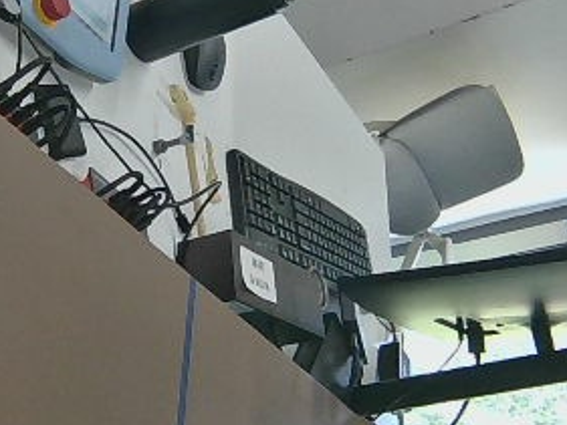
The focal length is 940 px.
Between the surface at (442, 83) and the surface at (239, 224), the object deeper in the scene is the surface at (442, 83).
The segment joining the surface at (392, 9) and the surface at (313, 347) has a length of 4.7 ft.
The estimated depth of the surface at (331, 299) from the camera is 4.3 ft.
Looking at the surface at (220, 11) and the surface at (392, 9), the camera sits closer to the surface at (220, 11).
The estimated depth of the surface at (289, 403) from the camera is 3.1 ft.
